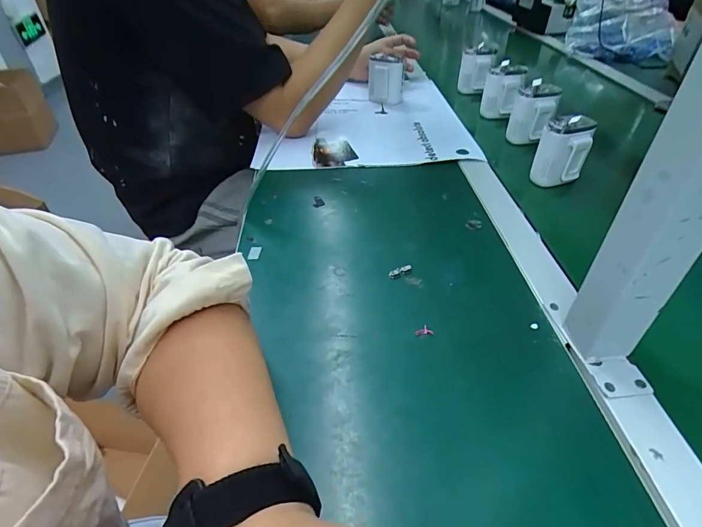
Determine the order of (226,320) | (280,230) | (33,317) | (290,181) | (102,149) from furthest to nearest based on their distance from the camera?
(102,149) > (290,181) > (280,230) > (226,320) > (33,317)

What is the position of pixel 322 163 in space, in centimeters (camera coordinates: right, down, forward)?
(-4.2, -14.9, 60.8)

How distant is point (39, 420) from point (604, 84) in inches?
50.48

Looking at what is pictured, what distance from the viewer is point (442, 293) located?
15.52 inches

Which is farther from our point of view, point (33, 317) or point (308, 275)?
point (308, 275)

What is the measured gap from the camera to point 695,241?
252mm

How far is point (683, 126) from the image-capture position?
0.227m

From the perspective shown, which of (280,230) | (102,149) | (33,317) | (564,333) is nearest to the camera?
(33,317)

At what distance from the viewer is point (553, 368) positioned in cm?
32.6

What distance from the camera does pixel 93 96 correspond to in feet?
2.149

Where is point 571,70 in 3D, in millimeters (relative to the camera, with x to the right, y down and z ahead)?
(557, -487, 1032)

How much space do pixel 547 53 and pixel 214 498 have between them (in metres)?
1.392

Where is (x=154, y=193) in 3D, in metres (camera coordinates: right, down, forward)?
(-0.361, -0.128, 0.748)

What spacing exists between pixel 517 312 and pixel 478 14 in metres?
1.507

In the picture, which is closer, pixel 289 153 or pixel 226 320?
pixel 226 320

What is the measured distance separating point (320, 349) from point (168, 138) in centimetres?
58.1

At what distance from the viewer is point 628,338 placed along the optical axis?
0.313 metres

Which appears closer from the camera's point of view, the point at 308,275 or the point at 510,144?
the point at 308,275

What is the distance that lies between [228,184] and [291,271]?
0.418 m

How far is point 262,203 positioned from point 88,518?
368 millimetres

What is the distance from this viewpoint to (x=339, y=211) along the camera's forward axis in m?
0.510

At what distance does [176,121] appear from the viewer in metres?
0.713

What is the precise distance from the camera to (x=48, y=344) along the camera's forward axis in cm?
22.4
